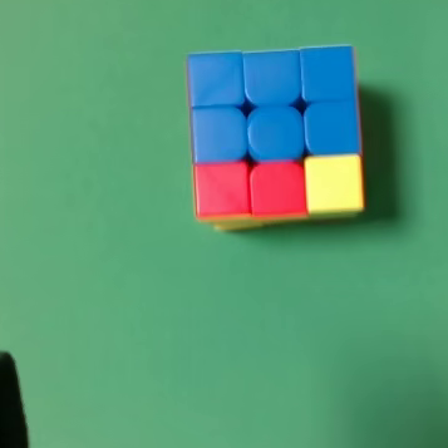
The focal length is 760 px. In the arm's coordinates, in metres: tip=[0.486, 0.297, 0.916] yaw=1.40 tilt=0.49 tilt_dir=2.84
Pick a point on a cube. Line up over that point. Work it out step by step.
Cube: pixel (274, 113)
Going straight down, the gripper lands at: (285, 324)
Error right in the image ≈ -0.005 m
Error up in the image ≈ 0.072 m
Image right, in the arm's axes = (cos(yaw), sin(yaw)) = (cos(1.40), sin(1.40)) = (0.170, 0.985)
Image up, in the arm's axes = (-sin(yaw), cos(yaw)) = (-0.985, 0.170)
Move = error right * image right + error up * image up = -0.005 * (0.170, 0.985) + 0.072 * (-0.985, 0.170) = (-0.072, 0.007) m
Goal = tip + move = (0.486, 0.297) + (-0.072, 0.007) = (0.414, 0.304) m
Length of the move = sqrt((-0.072)^2 + 0.007^2) = 0.072 m
Lined up before the move (within 0.02 m)? 0.072 >= 0.02, so no
